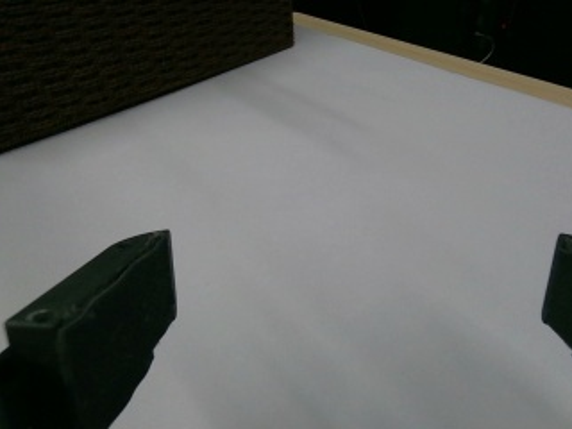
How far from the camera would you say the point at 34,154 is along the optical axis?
373mm

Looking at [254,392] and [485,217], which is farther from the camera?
[485,217]

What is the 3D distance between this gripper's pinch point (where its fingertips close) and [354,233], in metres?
0.156

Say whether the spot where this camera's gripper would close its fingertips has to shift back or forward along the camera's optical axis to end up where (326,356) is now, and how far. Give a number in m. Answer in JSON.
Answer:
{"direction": "forward", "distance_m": 0.090}

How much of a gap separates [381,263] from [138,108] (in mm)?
319

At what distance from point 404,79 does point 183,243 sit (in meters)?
0.312

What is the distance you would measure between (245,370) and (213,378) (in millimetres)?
16

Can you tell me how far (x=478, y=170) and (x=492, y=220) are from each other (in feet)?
0.193

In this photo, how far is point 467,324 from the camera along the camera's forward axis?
0.674ft

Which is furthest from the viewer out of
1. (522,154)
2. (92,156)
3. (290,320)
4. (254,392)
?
(92,156)

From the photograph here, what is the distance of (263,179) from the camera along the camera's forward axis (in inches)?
12.49

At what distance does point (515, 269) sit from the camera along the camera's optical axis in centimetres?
22.8

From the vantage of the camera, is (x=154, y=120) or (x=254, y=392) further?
(x=154, y=120)

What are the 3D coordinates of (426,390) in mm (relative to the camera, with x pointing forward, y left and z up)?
(183, -68, -86)

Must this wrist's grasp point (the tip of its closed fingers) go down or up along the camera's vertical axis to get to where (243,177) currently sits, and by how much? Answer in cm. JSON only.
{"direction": "up", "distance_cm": 3.9}

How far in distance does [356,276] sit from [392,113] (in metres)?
0.208

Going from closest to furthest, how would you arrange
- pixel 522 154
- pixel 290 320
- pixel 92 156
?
pixel 290 320 < pixel 522 154 < pixel 92 156

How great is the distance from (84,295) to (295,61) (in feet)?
1.548

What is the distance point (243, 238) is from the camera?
0.889ft

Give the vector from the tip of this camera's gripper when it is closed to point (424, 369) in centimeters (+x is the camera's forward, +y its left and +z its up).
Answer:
(7.9, -5.2, -7.0)

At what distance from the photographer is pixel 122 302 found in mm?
73

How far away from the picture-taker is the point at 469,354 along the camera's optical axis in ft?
0.632

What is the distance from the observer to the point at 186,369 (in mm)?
206

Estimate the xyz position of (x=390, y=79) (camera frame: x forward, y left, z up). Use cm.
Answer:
(43.3, -12.0, 15.4)

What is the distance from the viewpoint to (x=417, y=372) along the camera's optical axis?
189mm

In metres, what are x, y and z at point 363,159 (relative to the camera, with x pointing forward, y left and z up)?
(0.325, -0.066, 0.046)

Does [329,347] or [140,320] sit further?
[329,347]
